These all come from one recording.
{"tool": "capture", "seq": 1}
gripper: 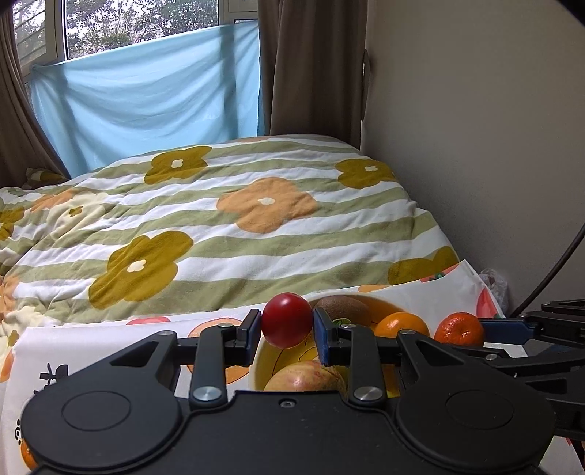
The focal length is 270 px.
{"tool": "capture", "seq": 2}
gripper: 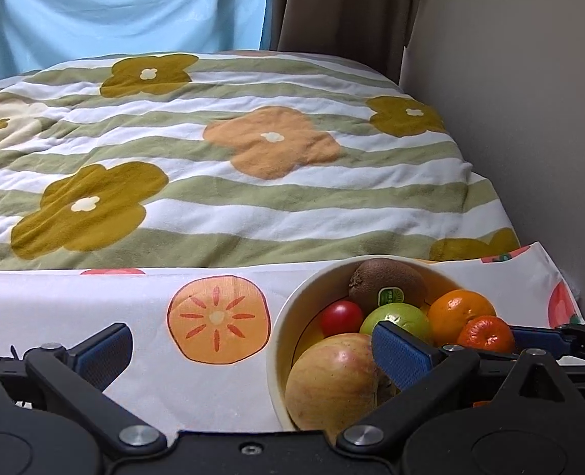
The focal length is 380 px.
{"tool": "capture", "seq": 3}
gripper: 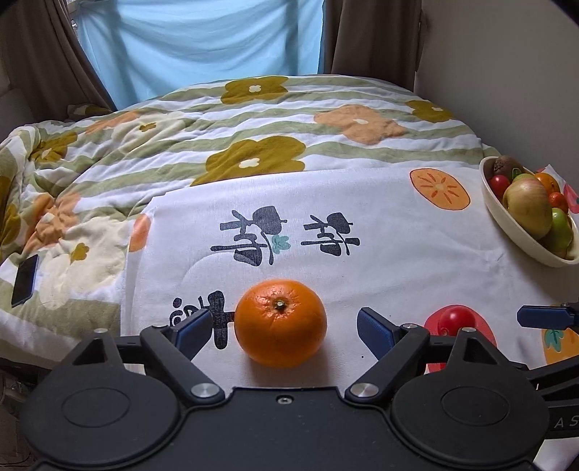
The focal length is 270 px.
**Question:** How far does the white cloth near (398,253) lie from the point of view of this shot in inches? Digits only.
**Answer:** 9

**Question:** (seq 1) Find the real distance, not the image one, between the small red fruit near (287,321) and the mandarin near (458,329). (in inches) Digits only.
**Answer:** 5

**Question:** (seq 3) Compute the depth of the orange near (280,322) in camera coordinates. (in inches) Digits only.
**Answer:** 6

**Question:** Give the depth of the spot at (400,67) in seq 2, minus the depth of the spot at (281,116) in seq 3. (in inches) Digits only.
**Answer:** 21

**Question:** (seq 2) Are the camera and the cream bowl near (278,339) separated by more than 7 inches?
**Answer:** Yep

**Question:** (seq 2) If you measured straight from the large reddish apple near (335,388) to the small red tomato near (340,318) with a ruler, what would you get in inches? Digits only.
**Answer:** 3

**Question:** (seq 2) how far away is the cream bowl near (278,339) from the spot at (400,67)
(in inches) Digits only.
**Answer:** 54

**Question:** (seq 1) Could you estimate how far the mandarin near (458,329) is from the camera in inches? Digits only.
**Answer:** 6

